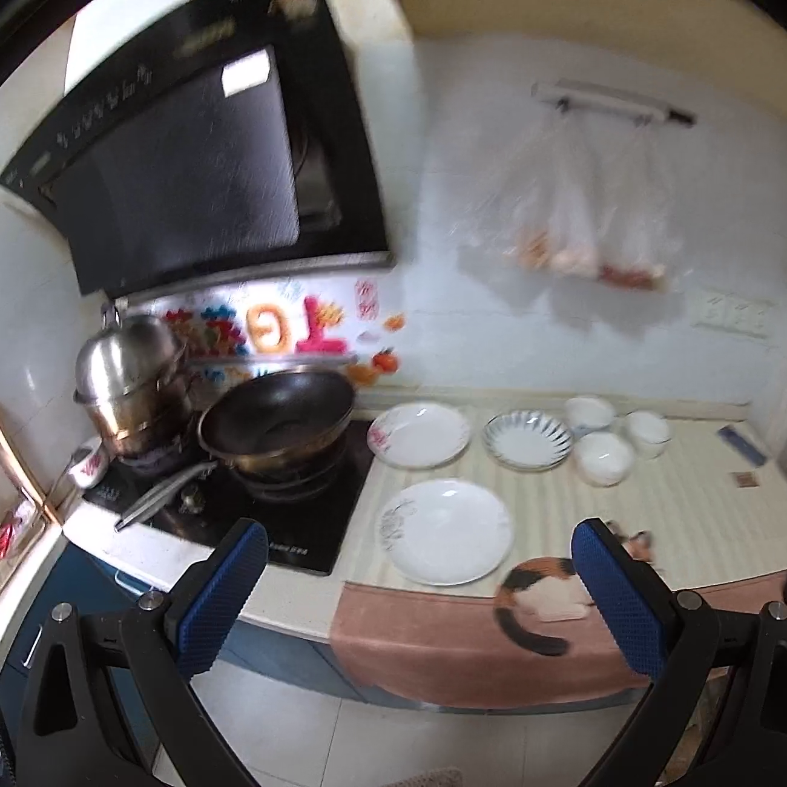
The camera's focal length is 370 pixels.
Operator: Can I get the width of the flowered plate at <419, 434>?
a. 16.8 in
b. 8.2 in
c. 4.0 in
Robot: b. 8.2 in
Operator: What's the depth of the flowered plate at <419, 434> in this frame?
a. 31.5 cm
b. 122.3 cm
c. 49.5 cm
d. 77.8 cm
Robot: d. 77.8 cm
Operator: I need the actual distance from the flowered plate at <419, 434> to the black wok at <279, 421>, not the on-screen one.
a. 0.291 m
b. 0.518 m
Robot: a. 0.291 m
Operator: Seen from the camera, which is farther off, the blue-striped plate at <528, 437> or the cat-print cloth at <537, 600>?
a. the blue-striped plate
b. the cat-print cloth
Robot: a. the blue-striped plate
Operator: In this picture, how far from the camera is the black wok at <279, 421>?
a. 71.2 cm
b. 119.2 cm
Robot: a. 71.2 cm
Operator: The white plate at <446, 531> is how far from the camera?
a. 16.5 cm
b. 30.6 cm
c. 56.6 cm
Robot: c. 56.6 cm
